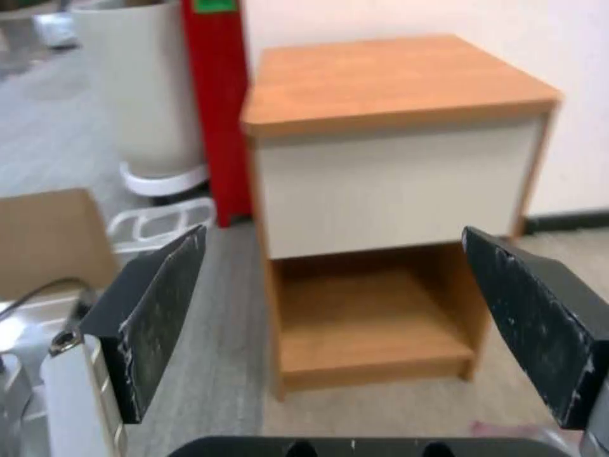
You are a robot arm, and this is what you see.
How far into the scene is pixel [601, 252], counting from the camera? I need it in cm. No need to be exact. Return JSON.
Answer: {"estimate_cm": 87}
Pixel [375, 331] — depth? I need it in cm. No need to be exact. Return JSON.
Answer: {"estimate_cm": 63}
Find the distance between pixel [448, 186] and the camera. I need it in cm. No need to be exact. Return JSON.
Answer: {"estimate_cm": 42}
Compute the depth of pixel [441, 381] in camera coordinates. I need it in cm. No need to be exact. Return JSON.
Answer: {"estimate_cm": 63}
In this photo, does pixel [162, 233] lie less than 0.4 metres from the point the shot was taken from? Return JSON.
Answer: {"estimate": false}
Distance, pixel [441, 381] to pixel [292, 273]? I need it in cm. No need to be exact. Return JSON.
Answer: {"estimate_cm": 36}
